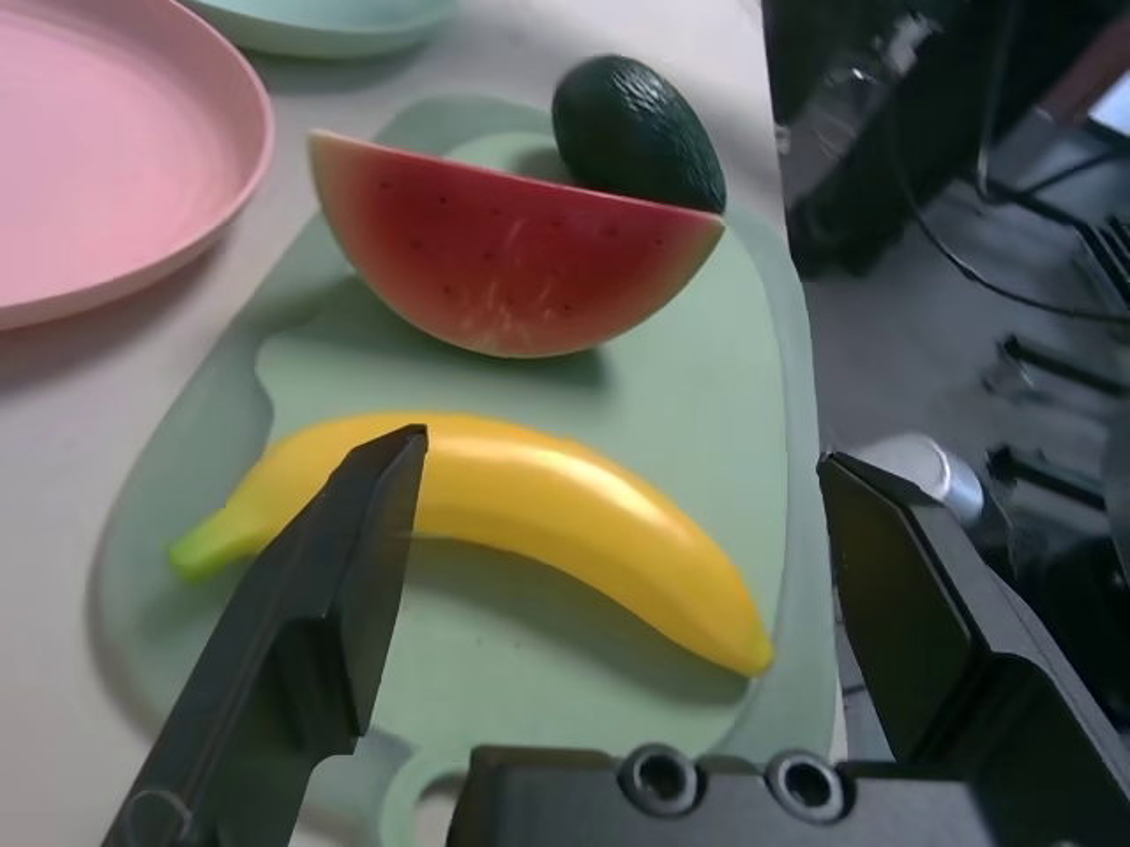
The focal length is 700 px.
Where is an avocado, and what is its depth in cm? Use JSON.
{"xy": [632, 140], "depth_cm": 27.7}
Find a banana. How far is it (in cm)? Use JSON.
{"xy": [504, 486], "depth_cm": 18.2}
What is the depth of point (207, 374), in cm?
21.6
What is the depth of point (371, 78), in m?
0.343
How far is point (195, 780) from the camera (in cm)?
6.2
